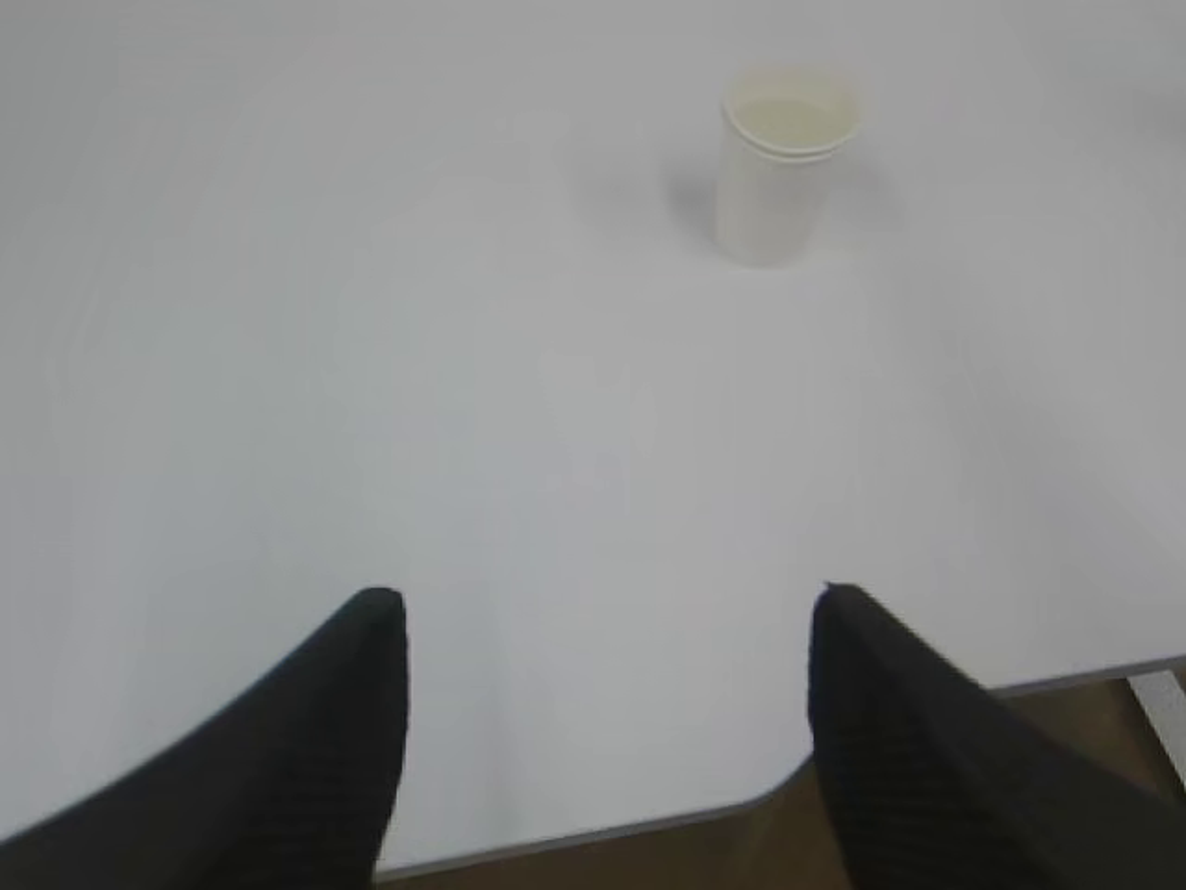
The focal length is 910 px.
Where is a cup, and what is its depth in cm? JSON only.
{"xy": [788, 115], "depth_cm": 47.2}
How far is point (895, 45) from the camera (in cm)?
63.9
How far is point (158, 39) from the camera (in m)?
0.61
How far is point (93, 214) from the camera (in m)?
0.51
